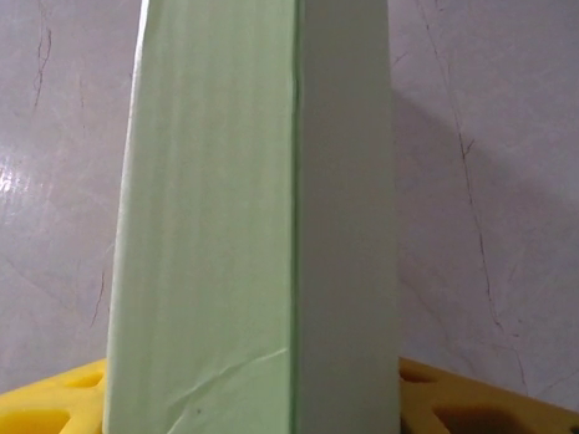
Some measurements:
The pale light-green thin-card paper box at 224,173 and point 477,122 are 6 in apart.
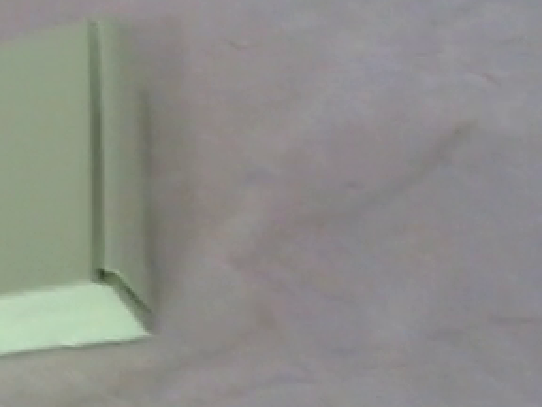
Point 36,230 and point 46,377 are 2 in apart.
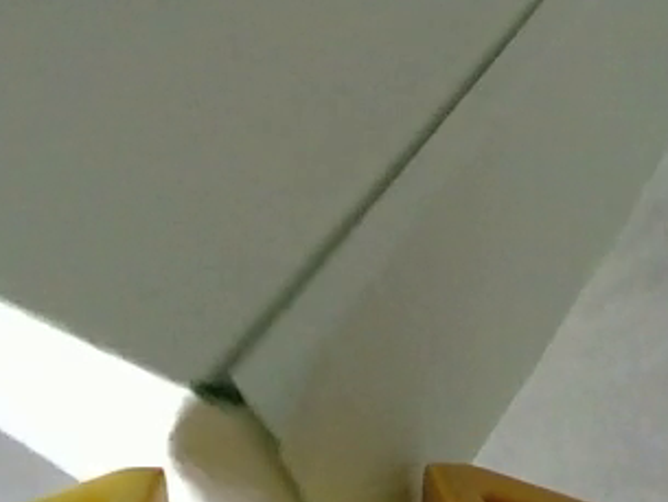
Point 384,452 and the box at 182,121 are 2 in apart.
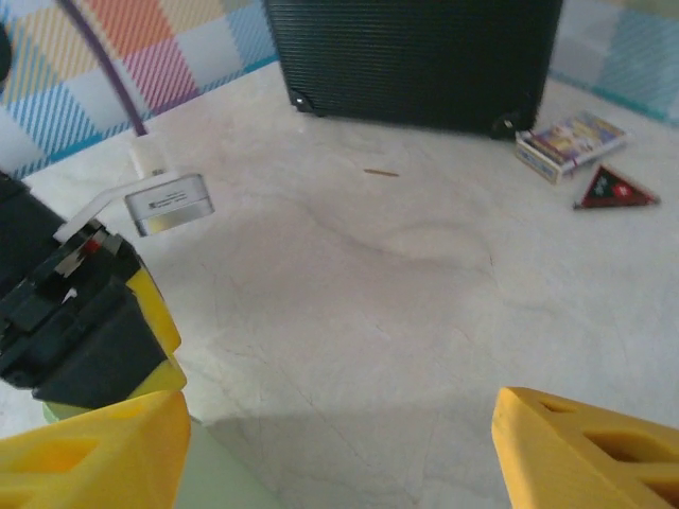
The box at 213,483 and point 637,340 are 12 in apart.
